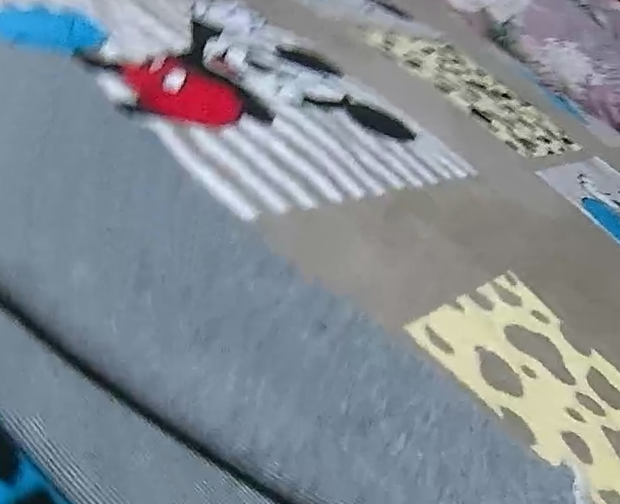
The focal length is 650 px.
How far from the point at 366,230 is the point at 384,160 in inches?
4.00

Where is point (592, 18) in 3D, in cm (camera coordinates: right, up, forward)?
(61.6, 56.4, 133.8)

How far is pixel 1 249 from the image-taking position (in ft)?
0.664

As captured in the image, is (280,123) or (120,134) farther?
(280,123)

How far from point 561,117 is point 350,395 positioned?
2.930ft

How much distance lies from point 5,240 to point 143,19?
0.988 ft

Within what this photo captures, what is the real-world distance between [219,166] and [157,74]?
0.328ft

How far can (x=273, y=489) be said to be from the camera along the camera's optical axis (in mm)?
175

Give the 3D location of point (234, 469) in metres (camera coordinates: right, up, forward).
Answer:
(-0.023, -0.061, 0.178)

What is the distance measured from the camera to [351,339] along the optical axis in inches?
9.03

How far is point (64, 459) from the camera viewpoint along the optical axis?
16.4 cm

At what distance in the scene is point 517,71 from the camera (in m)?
1.115

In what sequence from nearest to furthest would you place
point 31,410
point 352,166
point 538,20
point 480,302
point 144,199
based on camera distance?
point 31,410
point 144,199
point 480,302
point 352,166
point 538,20

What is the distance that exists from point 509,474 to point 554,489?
0.022 m

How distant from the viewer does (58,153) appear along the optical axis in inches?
9.63

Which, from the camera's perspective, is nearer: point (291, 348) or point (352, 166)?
point (291, 348)

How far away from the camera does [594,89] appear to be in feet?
3.955

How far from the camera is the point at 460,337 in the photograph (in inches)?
12.13

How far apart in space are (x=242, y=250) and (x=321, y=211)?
100 millimetres

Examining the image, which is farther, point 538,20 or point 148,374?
point 538,20

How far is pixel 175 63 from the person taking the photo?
0.410 m

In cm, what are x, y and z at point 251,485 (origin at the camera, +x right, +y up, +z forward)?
(-1.8, -6.6, 17.8)

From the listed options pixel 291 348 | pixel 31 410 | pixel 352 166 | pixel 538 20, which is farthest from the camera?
pixel 538 20
